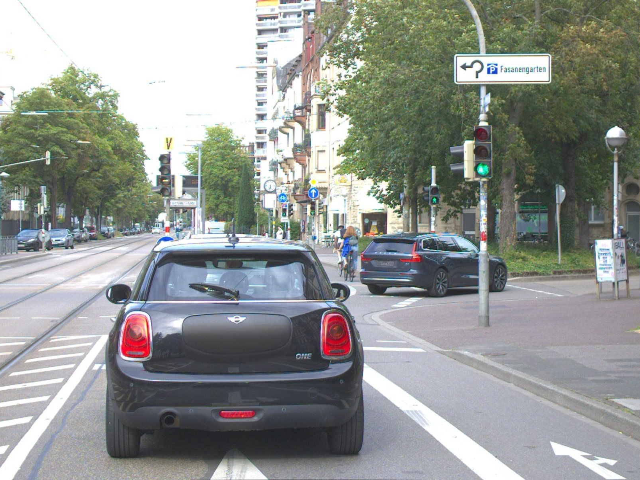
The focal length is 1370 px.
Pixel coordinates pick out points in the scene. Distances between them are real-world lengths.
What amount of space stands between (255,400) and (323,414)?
16.4 inches

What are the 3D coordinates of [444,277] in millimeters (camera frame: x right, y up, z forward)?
(2785, -831, 30681)

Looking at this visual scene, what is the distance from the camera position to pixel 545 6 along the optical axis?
4257 centimetres

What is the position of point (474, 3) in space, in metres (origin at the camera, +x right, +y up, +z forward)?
(4.64, 7.08, 41.25)

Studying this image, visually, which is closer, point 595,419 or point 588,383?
point 595,419

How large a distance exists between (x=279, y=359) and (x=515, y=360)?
25.3 ft

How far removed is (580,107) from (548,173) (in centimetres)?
265

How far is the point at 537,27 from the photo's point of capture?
134ft

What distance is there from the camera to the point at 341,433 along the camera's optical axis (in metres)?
8.39

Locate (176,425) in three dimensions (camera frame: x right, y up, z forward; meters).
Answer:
(-0.88, -1.13, 8.38)

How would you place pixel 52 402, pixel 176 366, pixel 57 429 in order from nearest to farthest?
pixel 176 366 → pixel 57 429 → pixel 52 402

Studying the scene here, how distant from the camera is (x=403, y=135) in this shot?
4667cm

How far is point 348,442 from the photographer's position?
8579 mm

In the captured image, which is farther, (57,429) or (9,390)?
(9,390)

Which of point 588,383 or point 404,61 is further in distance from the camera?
point 404,61

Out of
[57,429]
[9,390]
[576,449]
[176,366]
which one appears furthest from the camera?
[9,390]

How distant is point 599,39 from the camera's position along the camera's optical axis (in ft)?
141

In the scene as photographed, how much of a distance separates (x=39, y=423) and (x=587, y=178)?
40.7m

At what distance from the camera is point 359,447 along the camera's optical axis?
28.3ft

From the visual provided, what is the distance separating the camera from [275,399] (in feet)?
27.2

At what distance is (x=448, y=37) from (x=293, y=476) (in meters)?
32.8

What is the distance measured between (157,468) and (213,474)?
1.32 ft

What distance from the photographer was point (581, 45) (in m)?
45.0
